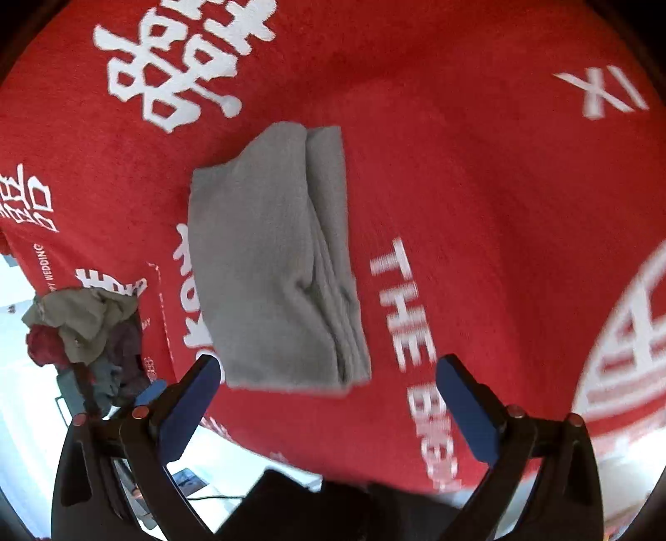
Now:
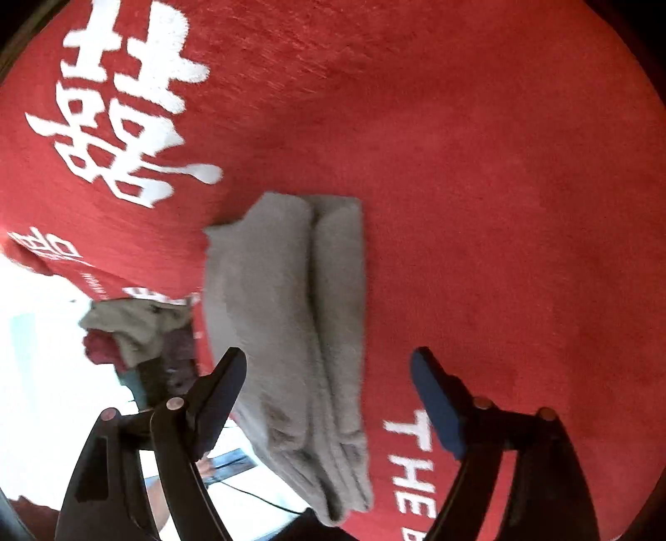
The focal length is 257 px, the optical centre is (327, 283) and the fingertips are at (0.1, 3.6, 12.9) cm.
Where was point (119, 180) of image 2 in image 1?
[158, 100]
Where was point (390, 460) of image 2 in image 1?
[381, 300]
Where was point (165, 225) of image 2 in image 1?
[169, 157]
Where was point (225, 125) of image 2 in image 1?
[267, 70]
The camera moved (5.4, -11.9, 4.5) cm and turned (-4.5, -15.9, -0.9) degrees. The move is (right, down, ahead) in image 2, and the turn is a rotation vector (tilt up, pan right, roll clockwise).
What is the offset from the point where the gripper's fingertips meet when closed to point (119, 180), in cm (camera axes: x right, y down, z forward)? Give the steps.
Same point in image 1: (158, 100)
Lens distortion: noticeable, but triangulation still works here
Without the rotation = (158, 100) rotated by (4.5, 15.9, 0.9) degrees = (243, 92)
Shift in x = 243 - 119 = 124 px
Pixels from centre = 243 - 327 = -84 px
Depth = (focal length × move right - pixels from centre × move ahead) / shift = (257 × 5.4 - (-84) × 4.5) / 124 = (1387.8 - (-378)) / 124 = 1765.8 / 124 = 14.2 cm
Right of the camera ≈ -16.6 cm
Down from the camera ≈ -8.2 cm
From the fingertips = (right, down, depth) - fingertips = (-16.6, -8.2, 14.2) - (0.1, 3.6, 12.9) = (-16.7, -11.8, 1.3) cm
Between the fingers? no
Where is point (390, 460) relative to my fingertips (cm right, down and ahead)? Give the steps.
Same point in image 1: (381, 300)
Lens distortion: too large to triangulate
Depth ≈ 13.5 cm
Right of the camera ≈ 4.2 cm
Down from the camera ≈ 11.6 cm
From the fingertips = (right, down, depth) - fingertips = (4.2, 11.6, 13.5) - (0.1, 3.6, 12.9) = (4.1, 8.0, 0.6) cm
Between the fingers? no
